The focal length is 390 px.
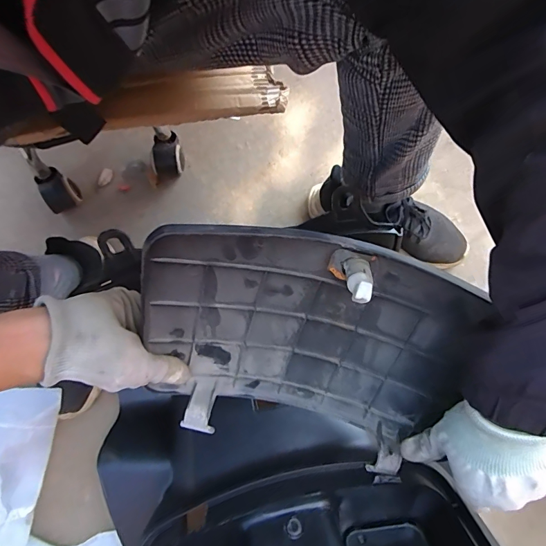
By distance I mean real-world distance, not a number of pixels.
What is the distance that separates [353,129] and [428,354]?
0.221m

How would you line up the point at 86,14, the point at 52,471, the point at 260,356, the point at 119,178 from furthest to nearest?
the point at 119,178
the point at 52,471
the point at 260,356
the point at 86,14

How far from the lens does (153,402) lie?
551 millimetres

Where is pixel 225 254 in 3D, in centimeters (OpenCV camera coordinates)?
(-3.4, -1.4, 29.1)

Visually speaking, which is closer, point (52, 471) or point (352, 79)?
point (352, 79)

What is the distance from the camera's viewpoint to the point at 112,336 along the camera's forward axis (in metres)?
0.287

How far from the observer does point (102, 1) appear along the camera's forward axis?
0.194m

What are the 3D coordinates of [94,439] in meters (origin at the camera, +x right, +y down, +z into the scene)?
(-0.247, 0.233, 0.551)

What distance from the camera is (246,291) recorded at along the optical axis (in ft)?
1.035

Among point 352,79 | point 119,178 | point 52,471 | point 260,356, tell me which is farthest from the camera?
point 119,178

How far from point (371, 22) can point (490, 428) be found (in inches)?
10.03

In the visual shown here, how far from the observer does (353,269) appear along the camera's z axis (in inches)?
11.06

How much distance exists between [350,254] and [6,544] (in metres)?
0.537

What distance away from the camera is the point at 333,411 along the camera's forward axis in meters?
0.383

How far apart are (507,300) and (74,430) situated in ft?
1.829

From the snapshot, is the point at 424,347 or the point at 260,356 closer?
the point at 424,347

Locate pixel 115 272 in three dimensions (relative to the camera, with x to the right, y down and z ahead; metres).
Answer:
(-0.183, 0.000, 0.464)

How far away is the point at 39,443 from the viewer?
0.510 m

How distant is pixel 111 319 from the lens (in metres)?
0.293

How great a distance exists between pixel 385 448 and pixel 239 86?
1.379 feet

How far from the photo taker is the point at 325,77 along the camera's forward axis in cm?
70.6

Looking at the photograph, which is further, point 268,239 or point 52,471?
point 52,471

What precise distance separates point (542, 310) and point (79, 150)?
2.235ft
